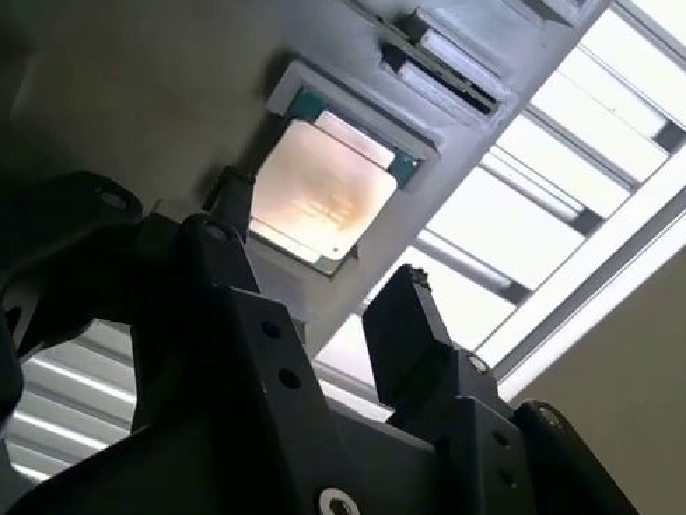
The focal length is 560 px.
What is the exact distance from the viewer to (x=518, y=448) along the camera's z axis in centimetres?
9.5

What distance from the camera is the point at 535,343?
25.5cm

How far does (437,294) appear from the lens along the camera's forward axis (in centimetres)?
23.7

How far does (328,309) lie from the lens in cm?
22.6

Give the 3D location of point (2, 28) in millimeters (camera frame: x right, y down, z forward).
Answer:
(-105, -71, 162)

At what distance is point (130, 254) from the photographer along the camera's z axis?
0.10 metres

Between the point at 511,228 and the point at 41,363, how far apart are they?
21.1 centimetres

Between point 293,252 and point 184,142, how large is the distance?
5.4cm

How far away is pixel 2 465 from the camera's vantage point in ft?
0.20

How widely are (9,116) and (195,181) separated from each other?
0.06m

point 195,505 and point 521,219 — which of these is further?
point 521,219

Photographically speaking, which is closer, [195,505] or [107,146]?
[195,505]

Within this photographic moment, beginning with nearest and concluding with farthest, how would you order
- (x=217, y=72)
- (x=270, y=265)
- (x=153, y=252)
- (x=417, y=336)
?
(x=153, y=252) → (x=417, y=336) → (x=217, y=72) → (x=270, y=265)

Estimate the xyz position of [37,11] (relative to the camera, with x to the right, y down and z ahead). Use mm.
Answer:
(-93, -75, 161)

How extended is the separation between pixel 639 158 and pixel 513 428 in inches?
5.99

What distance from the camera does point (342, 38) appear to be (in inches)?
6.82

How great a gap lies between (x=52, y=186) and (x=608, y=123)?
18.5 centimetres

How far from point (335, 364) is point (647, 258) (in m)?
0.14

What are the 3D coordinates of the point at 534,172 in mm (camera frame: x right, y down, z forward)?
(70, -31, 211)

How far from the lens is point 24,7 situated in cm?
16.0

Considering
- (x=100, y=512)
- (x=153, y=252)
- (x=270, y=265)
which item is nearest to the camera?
(x=100, y=512)

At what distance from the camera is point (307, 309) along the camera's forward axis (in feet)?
0.74
